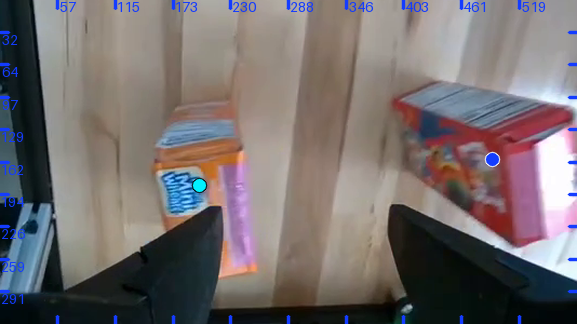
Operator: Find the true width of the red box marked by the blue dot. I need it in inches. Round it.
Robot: 3 inches
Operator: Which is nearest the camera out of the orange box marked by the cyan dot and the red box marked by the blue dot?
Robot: the orange box
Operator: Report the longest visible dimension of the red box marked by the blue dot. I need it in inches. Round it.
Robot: 5 inches
